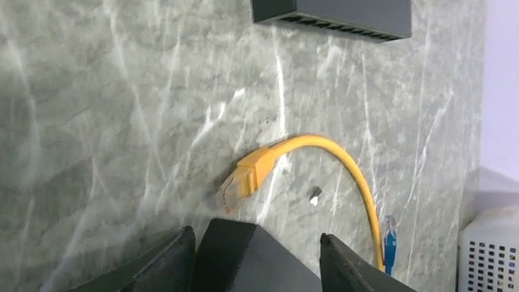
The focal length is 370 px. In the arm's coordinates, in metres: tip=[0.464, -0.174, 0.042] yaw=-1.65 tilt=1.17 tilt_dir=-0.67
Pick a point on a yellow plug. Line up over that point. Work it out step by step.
Yellow plug: at (249, 174)
Where the gripper would land: (255, 239)
Error right in the picture ≈ 0.008 m
Error up in the picture ≈ 0.027 m
Picture right, in the arm's axes = (cos(yaw), sin(yaw)) = (cos(-1.65), sin(-1.65)) = (-0.079, -0.997)
Picture up, in the arm's axes = (-sin(yaw), cos(yaw)) = (0.997, -0.079)
Move = error right × picture right + error up × picture up = 0.008 × (-0.079, -0.997) + 0.027 × (0.997, -0.079) = (0.026, -0.010) m
New position = tip + move = (0.464, -0.174) + (0.026, -0.010) = (0.490, -0.184) m
Distance to move = √(0.026² + (-0.010)²) = 0.028 m
Lined up to begin with (within 0.02 m)? 0.028 ≥ 0.02, so no
